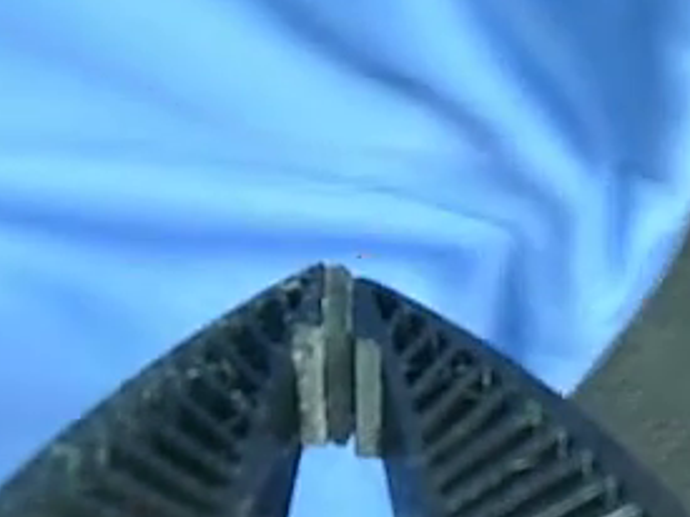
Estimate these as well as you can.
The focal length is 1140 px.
Query: Estimate, in the real 3D scene, the distance from the surface at (x=126, y=58) to the surface at (x=23, y=179). Answer in centimetres. A rough figure will do. Answer in a sentence.
Result: Between the surface at (x=126, y=58) and the surface at (x=23, y=179), the distance is 2 cm.
Query: I'd like the distance from the camera to the surface at (x=287, y=237). Answer in centimetres. A rough figure will do. Answer in a sentence.
Result: Relative to the camera, the surface at (x=287, y=237) sits at a depth of 16 cm.
Query: Compared with the surface at (x=430, y=234), is the surface at (x=267, y=410) farther from the camera?
Result: No.
Query: How far is it from the surface at (x=267, y=410) over to the surface at (x=427, y=209), in centimetres? A rough figure will do. Answer in a sentence.
Result: The surface at (x=267, y=410) and the surface at (x=427, y=209) sit about 6 cm from each other.
Query: The surface at (x=259, y=510) or the surface at (x=126, y=58): which one is farther away from the camera? Answer in a sentence.
Result: As for the surface at (x=259, y=510) and the surface at (x=126, y=58), the farther away is the surface at (x=126, y=58).
Query: Could you check if the surface at (x=23, y=179) is closer to the camera than 40 cm?
Result: Yes.
Query: Straight-line distance, the surface at (x=430, y=234) to the surface at (x=259, y=510), in centimetres? A rough figure will do. Answer in a sentence.
Result: The estimated distance from the surface at (x=259, y=510) to the surface at (x=430, y=234) is 7 cm.
Query: Please tell me the depth of the surface at (x=427, y=209) as seen from the camera. Answer in centimetres. A rough figure will do. Answer in a sentence.
Result: From the lens, the surface at (x=427, y=209) is about 16 cm away.
